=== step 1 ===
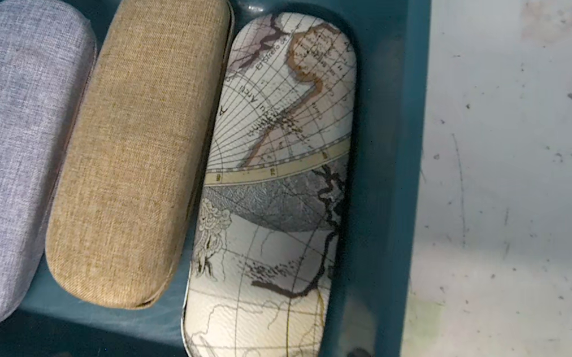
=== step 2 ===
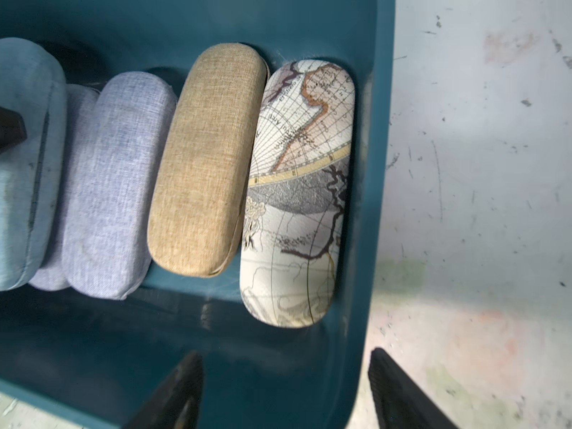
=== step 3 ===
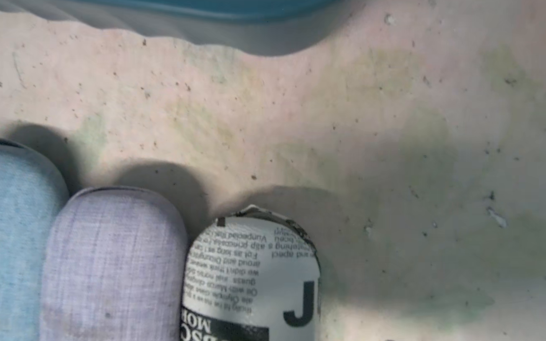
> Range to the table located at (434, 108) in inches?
approx. 5.2 inches
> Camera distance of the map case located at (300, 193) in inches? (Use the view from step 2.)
approx. 5.7 inches
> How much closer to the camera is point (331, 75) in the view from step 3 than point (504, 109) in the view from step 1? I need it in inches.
3.2 inches
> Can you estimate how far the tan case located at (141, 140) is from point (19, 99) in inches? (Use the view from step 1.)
approx. 2.6 inches
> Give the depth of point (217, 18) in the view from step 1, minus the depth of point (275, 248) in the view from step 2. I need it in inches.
1.6 inches
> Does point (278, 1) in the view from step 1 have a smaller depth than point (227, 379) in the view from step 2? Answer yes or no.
no
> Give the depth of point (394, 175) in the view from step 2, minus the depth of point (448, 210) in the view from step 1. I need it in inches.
-1.6 inches
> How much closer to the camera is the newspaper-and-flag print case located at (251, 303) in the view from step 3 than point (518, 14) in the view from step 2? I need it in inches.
2.6 inches
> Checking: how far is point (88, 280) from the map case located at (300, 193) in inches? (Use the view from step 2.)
approx. 6.4 inches
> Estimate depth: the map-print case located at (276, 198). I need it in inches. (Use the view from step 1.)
approx. 6.6 inches
